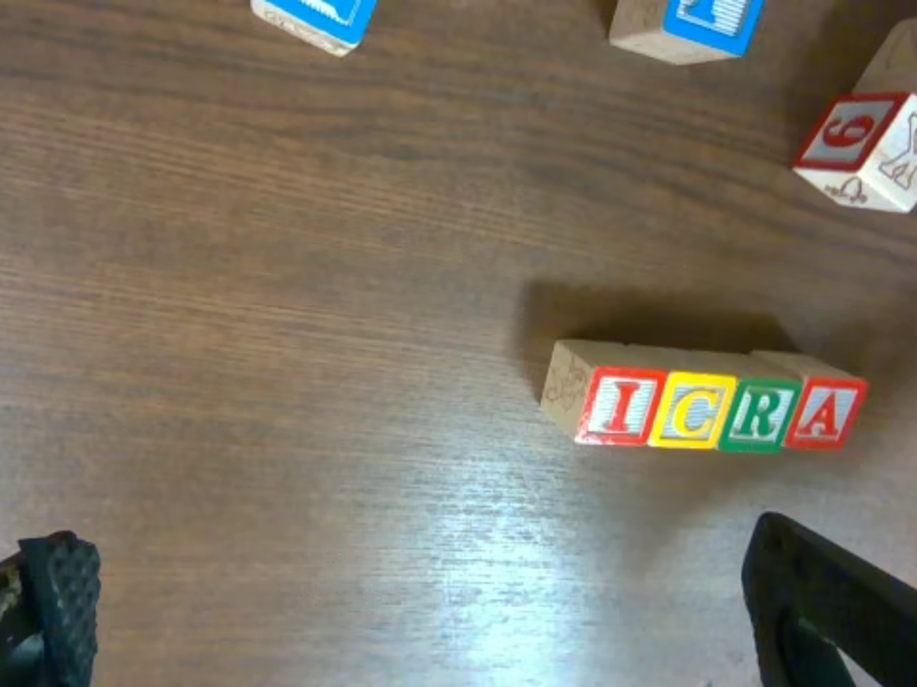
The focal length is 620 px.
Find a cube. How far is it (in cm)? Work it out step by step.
Pixel: (682, 31)
Edge pixels: (610, 32), (753, 32)
Span in the image = 753 - 610 = 143 px
Actual span ≈ 4.2 cm
Distance = focal length × actual span / span in the image = 620 × 4.2 / 143 = 18.2 cm
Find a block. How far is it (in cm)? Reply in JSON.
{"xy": [883, 142], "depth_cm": 20.6}
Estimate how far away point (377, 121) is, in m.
0.20
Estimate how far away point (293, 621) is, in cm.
25.6
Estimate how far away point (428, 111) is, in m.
0.20
